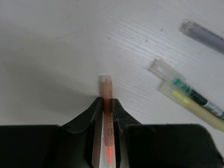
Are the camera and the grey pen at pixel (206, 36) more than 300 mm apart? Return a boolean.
false
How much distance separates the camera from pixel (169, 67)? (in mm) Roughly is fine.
about 154 mm
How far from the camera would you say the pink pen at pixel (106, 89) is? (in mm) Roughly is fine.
about 141 mm
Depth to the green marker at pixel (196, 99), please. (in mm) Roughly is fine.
about 162 mm
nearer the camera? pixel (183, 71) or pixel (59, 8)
pixel (59, 8)
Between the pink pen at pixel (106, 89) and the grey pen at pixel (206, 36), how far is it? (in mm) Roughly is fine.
about 121 mm
